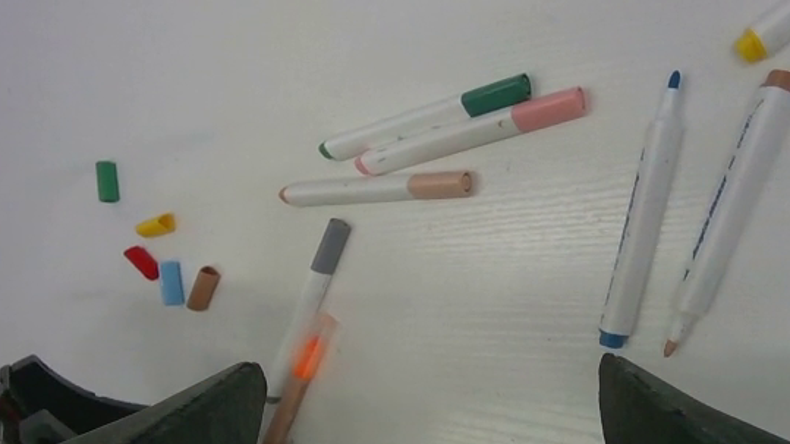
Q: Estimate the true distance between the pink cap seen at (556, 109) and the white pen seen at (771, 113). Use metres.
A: 0.083 m
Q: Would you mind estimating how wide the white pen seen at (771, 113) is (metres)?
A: 0.015 m
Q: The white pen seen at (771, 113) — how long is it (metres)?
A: 0.113 m
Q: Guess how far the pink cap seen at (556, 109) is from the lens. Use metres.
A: 0.247 m
